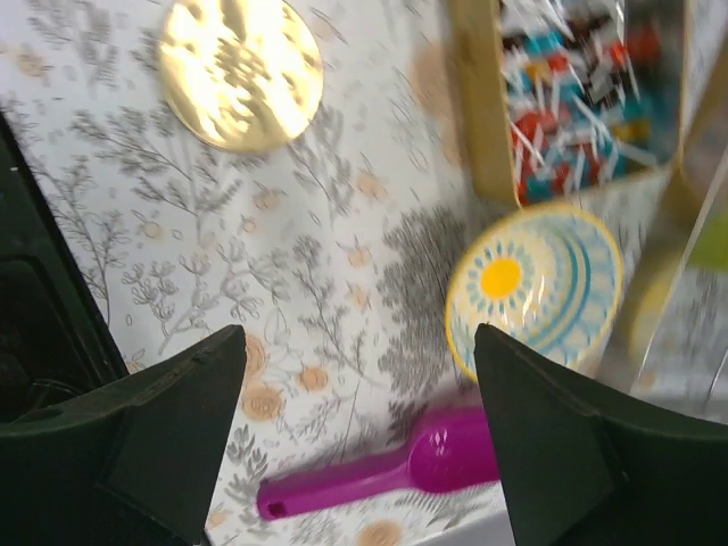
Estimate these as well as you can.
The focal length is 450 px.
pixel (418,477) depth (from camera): 31.3 centimetres
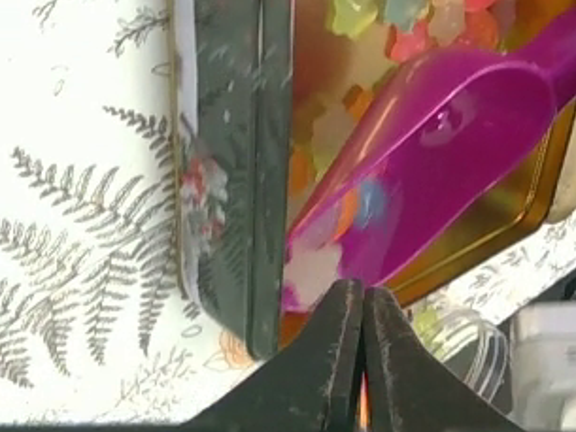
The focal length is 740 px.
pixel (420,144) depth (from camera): 26.9 centimetres
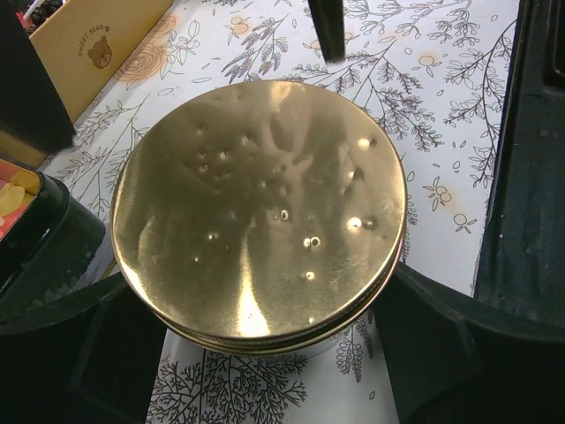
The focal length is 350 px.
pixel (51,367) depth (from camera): 6.6 centimetres
